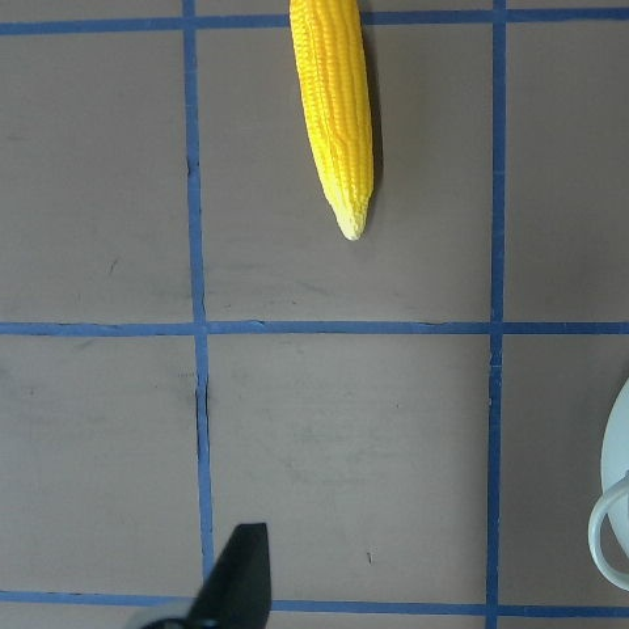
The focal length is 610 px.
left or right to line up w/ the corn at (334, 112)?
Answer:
left
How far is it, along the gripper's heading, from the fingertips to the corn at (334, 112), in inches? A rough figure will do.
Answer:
11
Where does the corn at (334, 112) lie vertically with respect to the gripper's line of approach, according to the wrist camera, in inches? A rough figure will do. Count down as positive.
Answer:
-7
